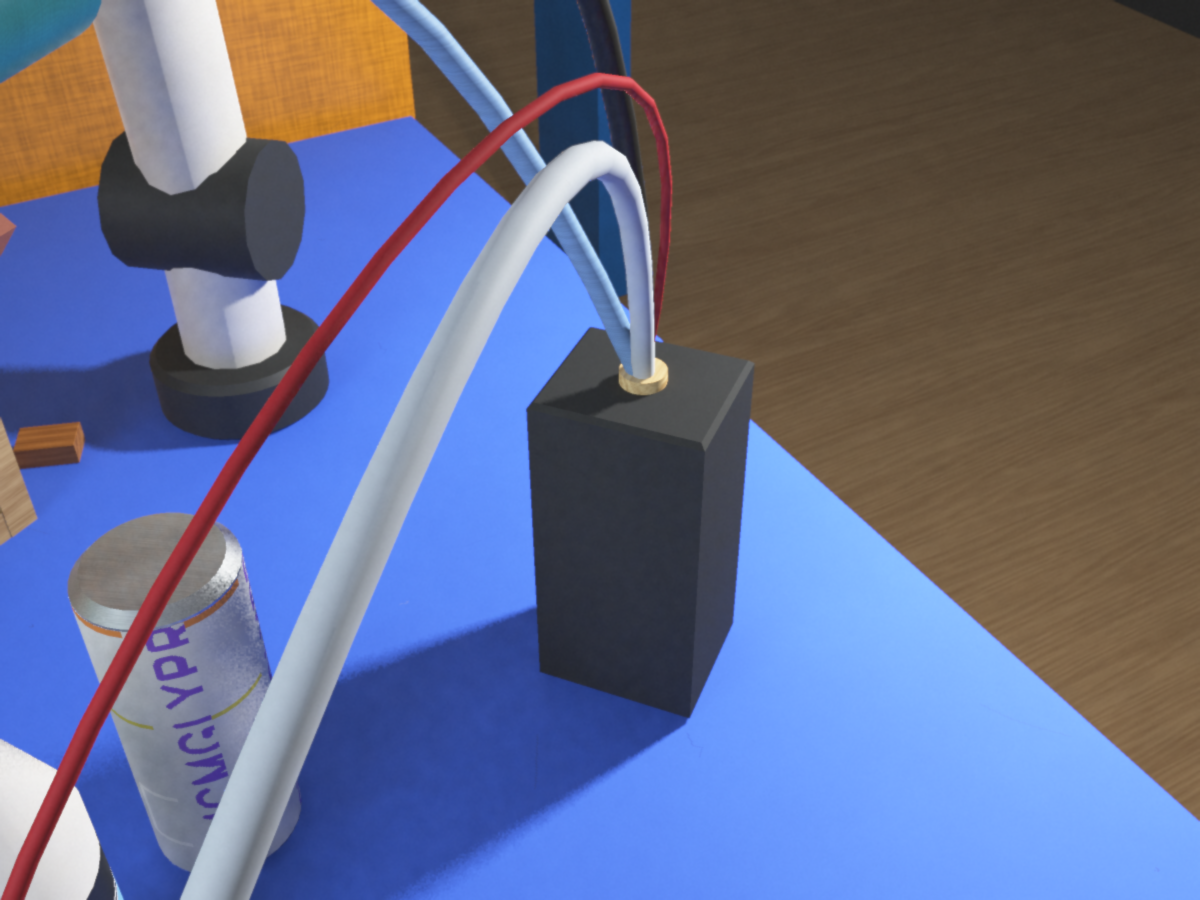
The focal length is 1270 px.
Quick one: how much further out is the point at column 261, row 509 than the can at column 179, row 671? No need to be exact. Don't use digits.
Two hundred thirty millimetres
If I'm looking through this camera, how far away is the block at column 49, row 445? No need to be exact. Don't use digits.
Six hundred forty-four millimetres
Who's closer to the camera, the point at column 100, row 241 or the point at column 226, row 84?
The point at column 226, row 84
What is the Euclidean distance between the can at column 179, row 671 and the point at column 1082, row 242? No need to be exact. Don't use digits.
One thousand nine hundred ninety-nine millimetres
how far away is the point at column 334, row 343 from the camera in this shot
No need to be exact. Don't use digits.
Seven hundred thirty-nine millimetres
